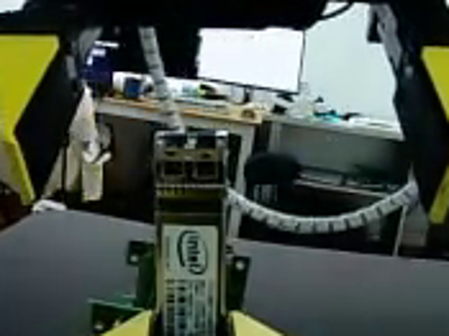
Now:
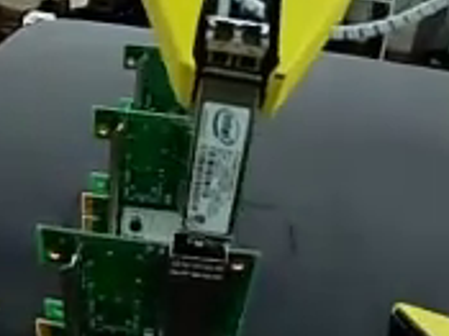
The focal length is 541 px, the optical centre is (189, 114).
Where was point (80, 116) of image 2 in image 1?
[77, 308]
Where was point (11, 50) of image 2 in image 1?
[19, 233]
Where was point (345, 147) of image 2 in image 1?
out of view
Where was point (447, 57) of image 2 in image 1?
out of view
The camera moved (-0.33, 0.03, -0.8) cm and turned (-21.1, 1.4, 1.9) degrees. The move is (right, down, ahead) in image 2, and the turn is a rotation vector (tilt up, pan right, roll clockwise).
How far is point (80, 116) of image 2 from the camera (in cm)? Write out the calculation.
In image 1: (77, 308)
Lens distortion: too large to triangulate
Estimated depth ≈ 51.5 cm
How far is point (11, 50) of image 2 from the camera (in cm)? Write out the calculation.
In image 1: (19, 233)
Lens distortion: too large to triangulate
Estimated depth ≈ 64.7 cm
